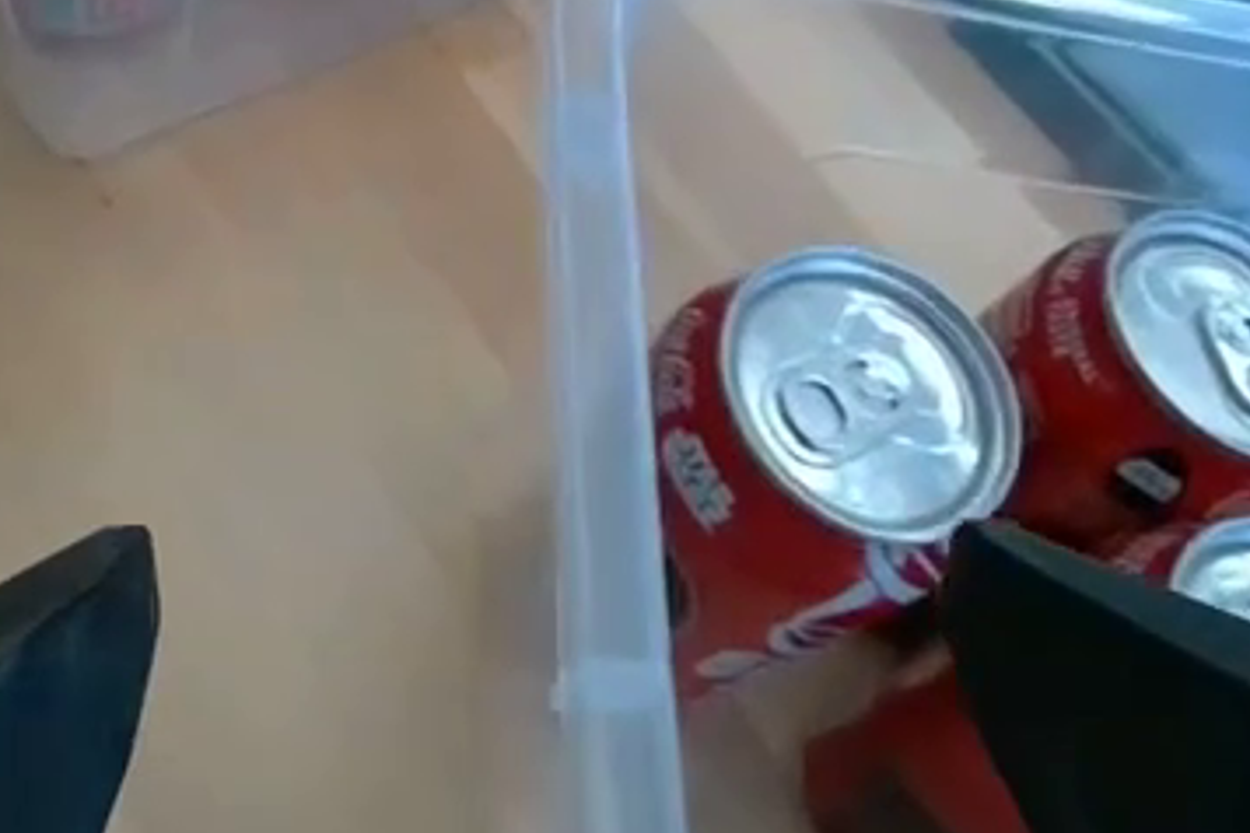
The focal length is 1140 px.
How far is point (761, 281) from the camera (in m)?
0.19
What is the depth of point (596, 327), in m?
0.15
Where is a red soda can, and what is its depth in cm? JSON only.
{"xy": [835, 404], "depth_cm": 18.3}
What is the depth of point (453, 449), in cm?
30.9
